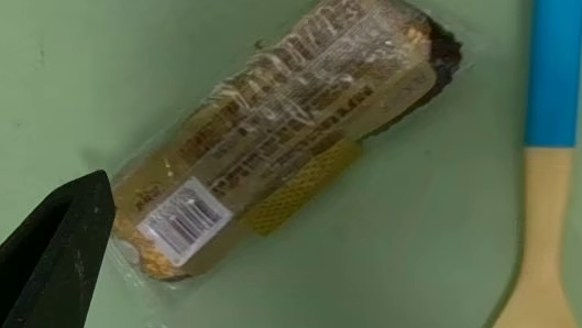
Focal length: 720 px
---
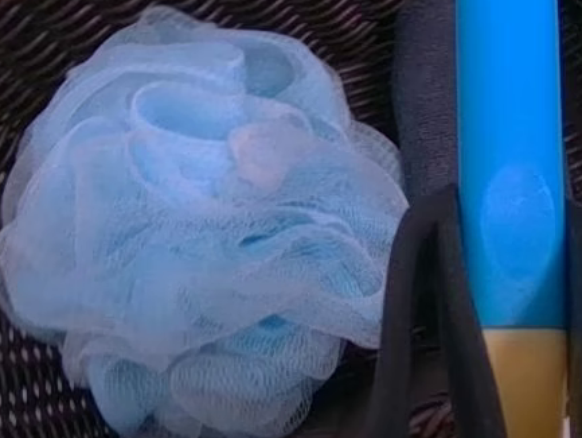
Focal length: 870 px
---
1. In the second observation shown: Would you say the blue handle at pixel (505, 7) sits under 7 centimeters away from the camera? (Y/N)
N.
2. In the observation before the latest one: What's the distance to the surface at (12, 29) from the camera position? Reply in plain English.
The distance between the lens and the surface at (12, 29) is 26.3 centimeters.
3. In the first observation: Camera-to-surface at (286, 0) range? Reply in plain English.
The surface at (286, 0) has a depth from the camera of 24.1 centimeters.
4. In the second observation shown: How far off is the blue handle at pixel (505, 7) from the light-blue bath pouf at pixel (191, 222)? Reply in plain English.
The distance separating the light-blue bath pouf at pixel (191, 222) and the blue handle at pixel (505, 7) is roughly 15.1 centimeters.
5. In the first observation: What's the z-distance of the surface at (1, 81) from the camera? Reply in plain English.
The range from the camera to the surface at (1, 81) is 26.4 centimeters.
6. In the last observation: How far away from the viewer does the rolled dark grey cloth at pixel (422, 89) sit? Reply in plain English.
In camera coordinates, the rolled dark grey cloth at pixel (422, 89) has a depth of 30.6 centimeters.
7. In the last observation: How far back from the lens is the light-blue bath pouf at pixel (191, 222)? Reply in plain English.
The distance between the lens and the light-blue bath pouf at pixel (191, 222) is 24.9 centimeters.
